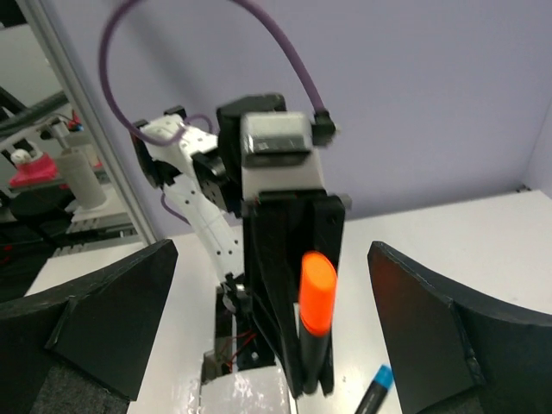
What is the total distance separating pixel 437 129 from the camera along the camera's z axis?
0.80 meters

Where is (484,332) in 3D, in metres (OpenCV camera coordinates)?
(0.037, 0.024, 0.062)

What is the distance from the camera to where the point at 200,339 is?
25.59 inches

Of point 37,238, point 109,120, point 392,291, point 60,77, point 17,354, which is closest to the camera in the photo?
point 17,354

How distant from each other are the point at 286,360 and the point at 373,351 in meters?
0.43

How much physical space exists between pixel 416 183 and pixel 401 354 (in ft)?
2.77

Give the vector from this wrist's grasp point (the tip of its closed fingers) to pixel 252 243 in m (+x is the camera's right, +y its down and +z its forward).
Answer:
(-0.016, 0.008, 0.088)

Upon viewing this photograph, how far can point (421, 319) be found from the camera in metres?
0.09

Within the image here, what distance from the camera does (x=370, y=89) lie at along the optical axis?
28.72 inches

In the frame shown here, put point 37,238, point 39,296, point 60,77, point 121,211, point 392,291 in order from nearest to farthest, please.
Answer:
point 39,296 → point 392,291 → point 60,77 → point 121,211 → point 37,238

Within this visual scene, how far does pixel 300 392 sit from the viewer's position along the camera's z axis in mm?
215

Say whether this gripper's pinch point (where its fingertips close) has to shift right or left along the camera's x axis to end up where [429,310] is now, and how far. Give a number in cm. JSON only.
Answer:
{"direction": "right", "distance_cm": 4.3}

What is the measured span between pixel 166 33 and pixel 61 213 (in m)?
1.22

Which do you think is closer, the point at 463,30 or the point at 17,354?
the point at 17,354

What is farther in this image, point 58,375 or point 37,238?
point 37,238

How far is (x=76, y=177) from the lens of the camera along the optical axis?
3.338ft

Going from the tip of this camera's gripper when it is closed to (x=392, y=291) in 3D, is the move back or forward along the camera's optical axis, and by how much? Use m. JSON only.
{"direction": "back", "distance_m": 0.034}

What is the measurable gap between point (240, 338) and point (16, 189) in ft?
3.78

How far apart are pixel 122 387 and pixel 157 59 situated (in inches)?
26.64

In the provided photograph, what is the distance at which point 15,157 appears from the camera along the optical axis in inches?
47.23

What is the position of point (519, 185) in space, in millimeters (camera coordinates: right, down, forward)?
(656, -51, 930)

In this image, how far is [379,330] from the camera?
2.024ft

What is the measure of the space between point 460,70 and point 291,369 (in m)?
0.75

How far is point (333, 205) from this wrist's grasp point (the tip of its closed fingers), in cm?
9.1

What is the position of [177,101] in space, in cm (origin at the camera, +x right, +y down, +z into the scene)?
(-22.2, -21.5, 70.4)

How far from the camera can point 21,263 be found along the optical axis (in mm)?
2103

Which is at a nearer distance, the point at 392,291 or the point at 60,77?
the point at 392,291
